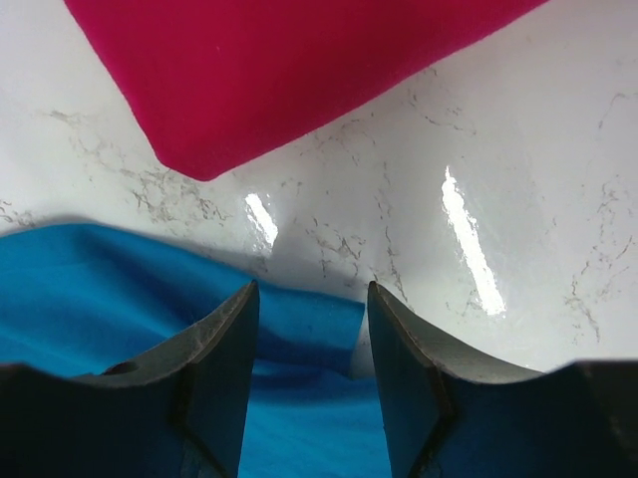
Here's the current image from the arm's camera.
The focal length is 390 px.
Q: What is the true 3D distance from point (43, 21) to point (470, 241)?
A: 17.8 centimetres
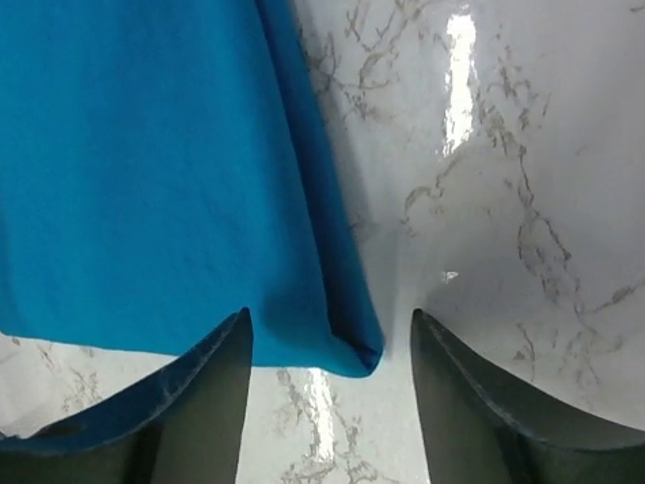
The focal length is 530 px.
Q: What is the true 3D distance from point (572, 207) to point (46, 169)?
A: 19.8 centimetres
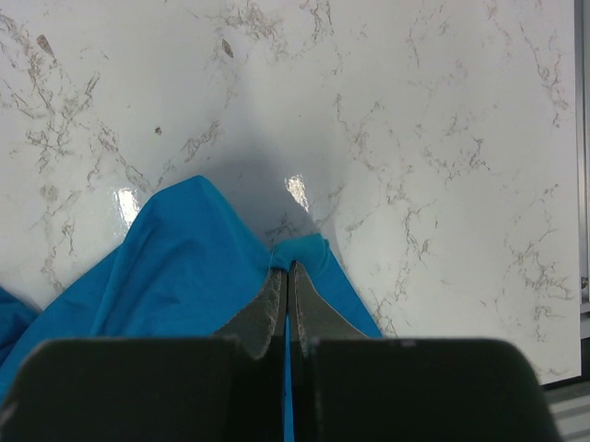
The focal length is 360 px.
Q: What is the true 3D distance from point (181, 76) to point (589, 145)?
A: 34.9 centimetres
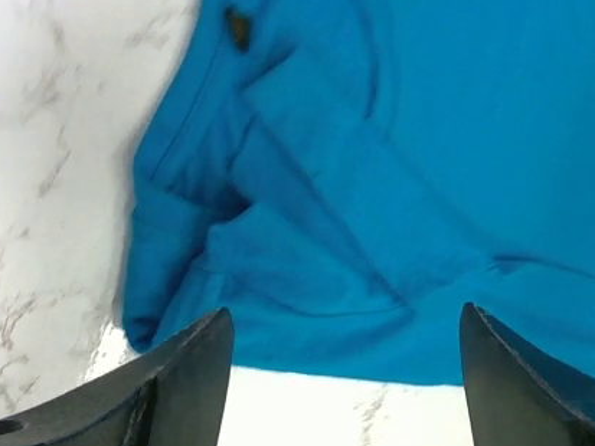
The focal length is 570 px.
Q: What is the true 3D distance from point (594, 415) to point (278, 337)?
A: 22.3 centimetres
